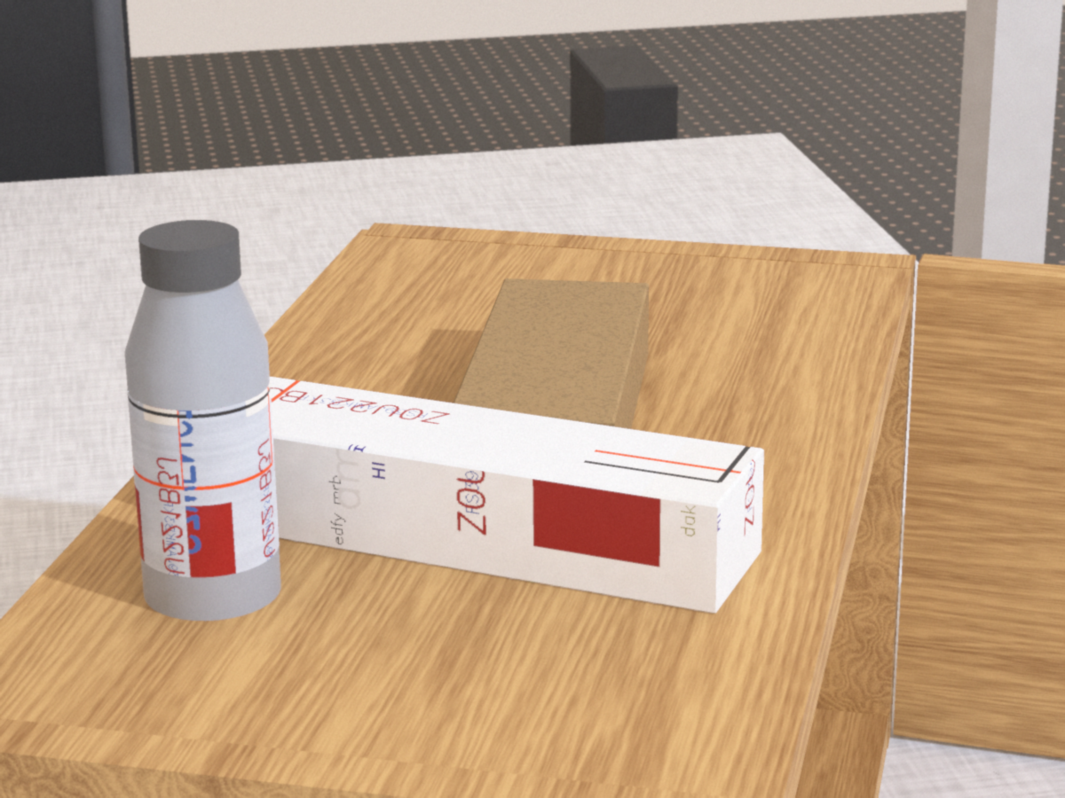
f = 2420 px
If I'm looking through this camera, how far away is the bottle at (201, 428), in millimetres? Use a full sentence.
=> Seen from the camera, the bottle at (201, 428) lies at a depth of 726 millimetres.
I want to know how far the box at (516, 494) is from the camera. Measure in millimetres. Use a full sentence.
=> The box at (516, 494) sits 762 millimetres from the camera.
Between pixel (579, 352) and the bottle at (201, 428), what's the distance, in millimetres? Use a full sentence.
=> Between pixel (579, 352) and the bottle at (201, 428), the distance is 192 millimetres.
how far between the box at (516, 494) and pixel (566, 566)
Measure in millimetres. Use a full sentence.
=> Pixel (566, 566) lies at a distance from the box at (516, 494) of about 28 millimetres.
